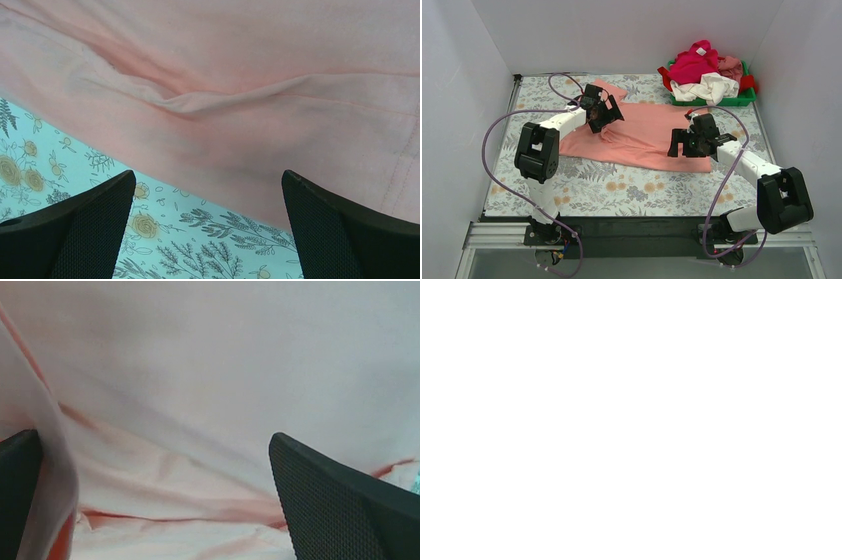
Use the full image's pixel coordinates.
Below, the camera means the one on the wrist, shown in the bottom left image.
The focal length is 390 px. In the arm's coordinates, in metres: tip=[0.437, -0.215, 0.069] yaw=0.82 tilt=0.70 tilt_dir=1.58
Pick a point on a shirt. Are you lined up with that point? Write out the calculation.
Shirt: at (224, 329)
Where the gripper would land if lowered straight down: (99, 392)
Offset right in the picture ≈ 0.074 m
Offset up in the picture ≈ 0.022 m
Picture right, in the arm's axes = (cos(yaw), sin(yaw)) = (cos(0.82), sin(0.82)) = (0.682, 0.731)
Picture up, in the arm's axes = (-sin(yaw), cos(yaw)) = (-0.731, 0.682)
Move = offset right × picture right + offset up × picture up = 0.074 × (0.682, 0.731) + 0.022 × (-0.731, 0.682) = (0.034, 0.069) m
Goal = tip + move = (0.437, -0.215) + (0.034, 0.069) = (0.471, -0.146) m
Distance to move = √(0.034² + 0.069²) = 0.077 m
Lined up (within 0.02 m)? 0.077 ≥ 0.02, so no
